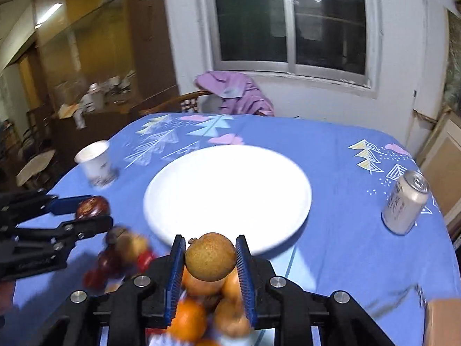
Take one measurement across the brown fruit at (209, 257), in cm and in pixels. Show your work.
Real size ~ 2.7 cm
Edges: (187, 268), (234, 247)
Apparent size = sqrt((234 - 187)**2 + (268 - 247)**2) = 51 px
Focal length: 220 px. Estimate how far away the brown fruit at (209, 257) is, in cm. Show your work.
Distance from the camera = focal length * real size / apparent size = 220 * 2.7 / 51 = 11.6 cm
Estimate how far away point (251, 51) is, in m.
1.271
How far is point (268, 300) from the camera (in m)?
0.073
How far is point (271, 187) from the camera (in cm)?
36.0
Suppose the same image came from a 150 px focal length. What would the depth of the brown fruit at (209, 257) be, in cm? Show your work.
Distance from the camera = focal length * real size / apparent size = 150 * 2.7 / 51 = 7.9 cm
